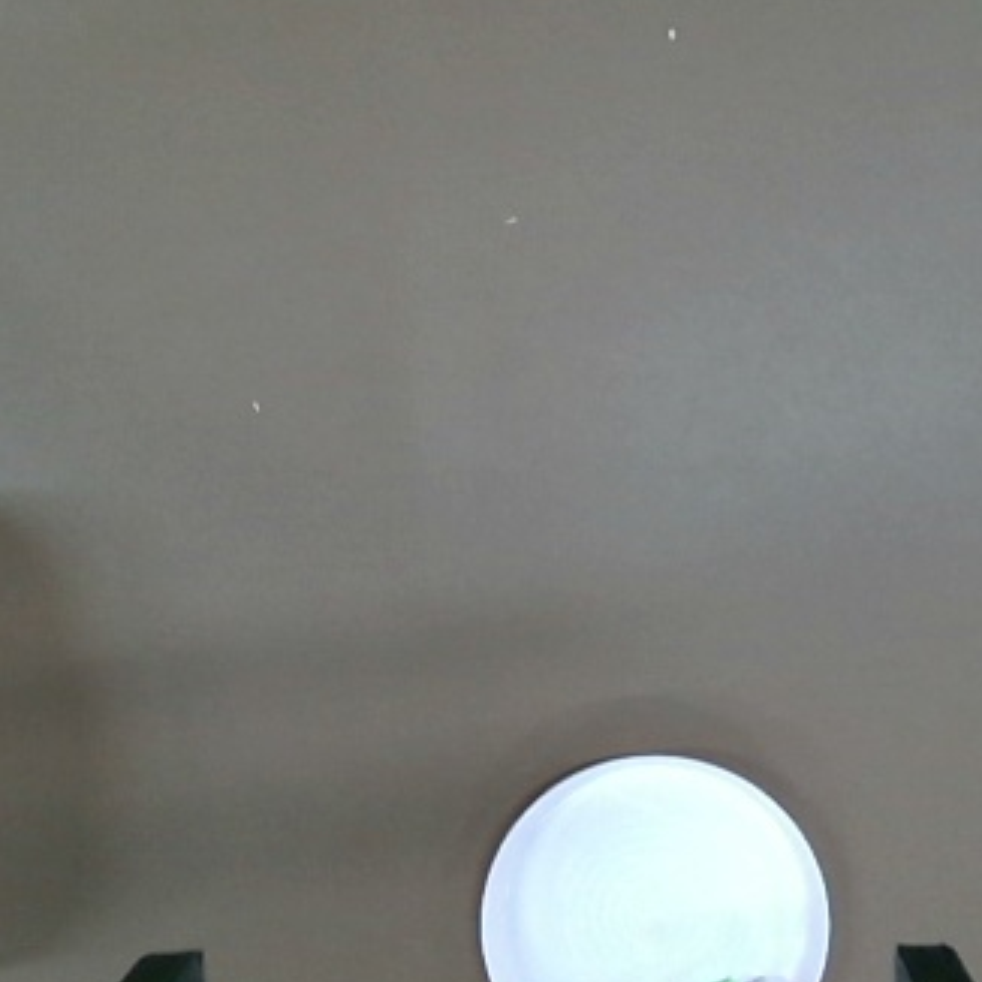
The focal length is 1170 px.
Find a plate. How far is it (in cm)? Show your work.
Pixel: (652, 881)
Opposite edges: (483, 927), (826, 927)
Span in the image = 826 - 483 = 343 px
Real span ≈ 18.3 cm
Distance = focal length * real span / span in the image = 1170 * 18.3 / 343 = 62.4 cm
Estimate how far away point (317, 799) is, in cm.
63.0
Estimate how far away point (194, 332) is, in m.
0.618
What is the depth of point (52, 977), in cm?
63.5
